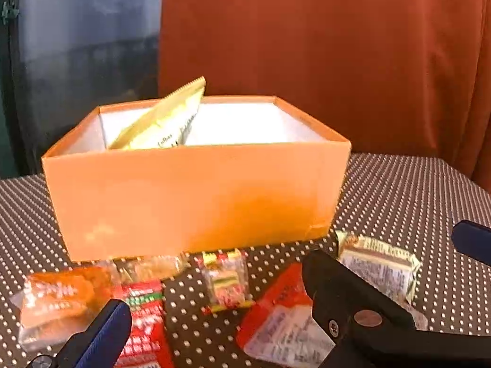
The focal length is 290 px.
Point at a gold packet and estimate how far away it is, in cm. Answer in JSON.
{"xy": [378, 270], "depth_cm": 22.9}
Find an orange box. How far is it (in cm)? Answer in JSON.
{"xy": [194, 199], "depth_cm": 24.0}
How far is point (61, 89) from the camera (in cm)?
51.9
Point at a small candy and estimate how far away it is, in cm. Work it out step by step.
Pixel: (225, 281)
Edge pixels: (206, 283), (247, 276)
Span in the image = sqrt((247 - 206)^2 + (283 - 276)^2) = 42 px
Real span ≈ 3.3 cm
Depth = focal length * real span / span in the image = 290 * 3.3 / 42 = 22.8 cm
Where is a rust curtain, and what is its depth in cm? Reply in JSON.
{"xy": [337, 11], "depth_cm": 38.2}
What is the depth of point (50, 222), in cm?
30.1
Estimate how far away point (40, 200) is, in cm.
34.8
